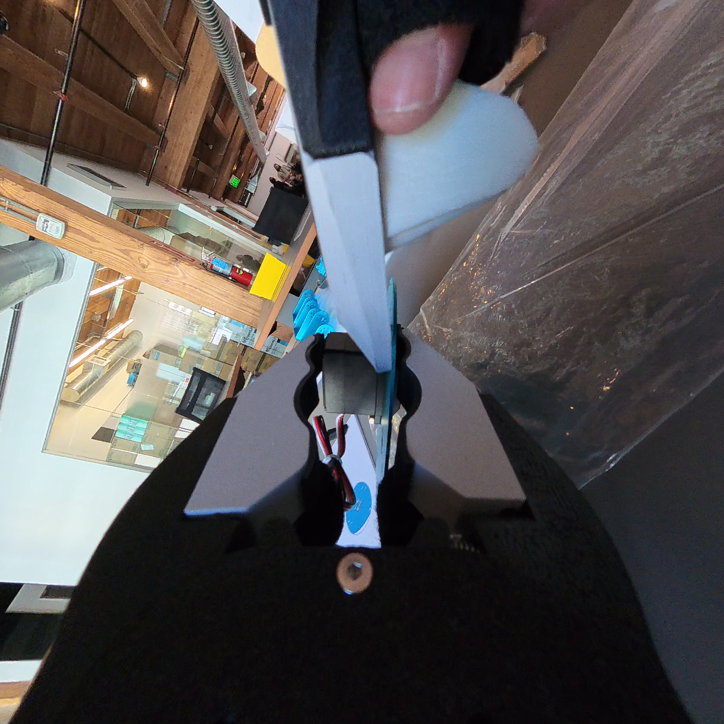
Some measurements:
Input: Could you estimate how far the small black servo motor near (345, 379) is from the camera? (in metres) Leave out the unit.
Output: 0.144
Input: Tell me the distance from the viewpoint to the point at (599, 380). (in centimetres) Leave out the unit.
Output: 11.9
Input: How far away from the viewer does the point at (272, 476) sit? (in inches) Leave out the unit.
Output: 2.7
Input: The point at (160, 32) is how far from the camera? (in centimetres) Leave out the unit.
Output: 407.9
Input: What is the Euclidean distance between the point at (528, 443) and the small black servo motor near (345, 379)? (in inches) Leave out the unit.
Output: 3.3
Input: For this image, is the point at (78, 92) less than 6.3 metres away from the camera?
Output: yes
